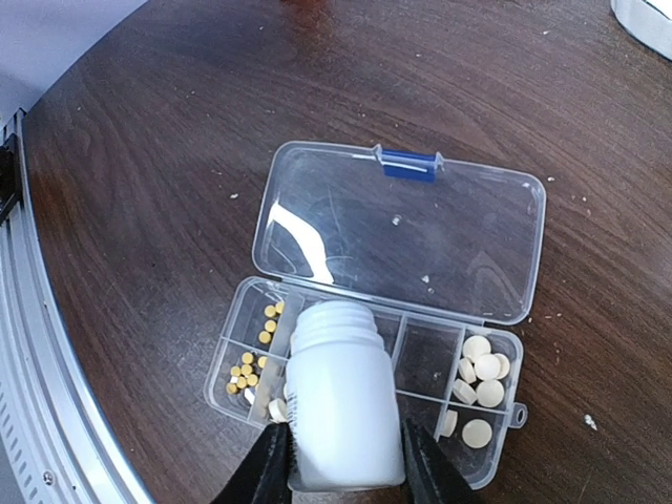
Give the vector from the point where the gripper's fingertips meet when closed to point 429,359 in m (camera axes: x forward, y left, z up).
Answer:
(0.051, -0.036, 0.008)

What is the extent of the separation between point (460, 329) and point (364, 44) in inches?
8.65

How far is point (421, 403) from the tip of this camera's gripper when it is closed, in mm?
55

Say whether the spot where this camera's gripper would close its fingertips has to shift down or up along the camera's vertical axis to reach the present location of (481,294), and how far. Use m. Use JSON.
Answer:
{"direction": "up", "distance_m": 0.035}

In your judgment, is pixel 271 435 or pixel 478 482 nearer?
pixel 271 435

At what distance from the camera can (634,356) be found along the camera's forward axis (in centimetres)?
12.3

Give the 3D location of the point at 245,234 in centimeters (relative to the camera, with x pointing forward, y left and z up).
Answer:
(19.4, 5.3, 0.8)

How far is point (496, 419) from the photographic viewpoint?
125 millimetres

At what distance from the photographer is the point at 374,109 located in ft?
0.69

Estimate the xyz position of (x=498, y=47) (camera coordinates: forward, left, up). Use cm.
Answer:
(21.7, -11.6, 14.9)

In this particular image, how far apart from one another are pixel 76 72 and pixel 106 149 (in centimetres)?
28.6

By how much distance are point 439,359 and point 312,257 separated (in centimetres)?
7.3

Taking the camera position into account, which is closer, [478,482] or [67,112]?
[478,482]

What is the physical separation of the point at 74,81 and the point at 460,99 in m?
0.52

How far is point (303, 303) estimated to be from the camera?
0.16 m

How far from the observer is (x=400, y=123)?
0.20 meters

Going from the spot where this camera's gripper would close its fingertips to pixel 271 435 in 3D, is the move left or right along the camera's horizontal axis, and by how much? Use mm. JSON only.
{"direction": "left", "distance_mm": 20}

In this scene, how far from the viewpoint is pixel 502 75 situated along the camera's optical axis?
0.671 ft

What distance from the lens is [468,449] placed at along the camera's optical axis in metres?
0.12

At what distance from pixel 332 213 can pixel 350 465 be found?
11.7 centimetres

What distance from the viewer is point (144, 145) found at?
0.829 ft

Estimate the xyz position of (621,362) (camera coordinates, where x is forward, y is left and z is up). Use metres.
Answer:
(0.124, -0.130, -0.052)

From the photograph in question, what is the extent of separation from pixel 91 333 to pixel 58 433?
0.08m

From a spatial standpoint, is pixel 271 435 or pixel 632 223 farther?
pixel 632 223

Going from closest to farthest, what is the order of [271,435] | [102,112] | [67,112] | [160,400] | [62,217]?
[271,435], [160,400], [62,217], [102,112], [67,112]

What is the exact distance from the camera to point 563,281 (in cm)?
14.6

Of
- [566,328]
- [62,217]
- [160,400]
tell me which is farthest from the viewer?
[62,217]
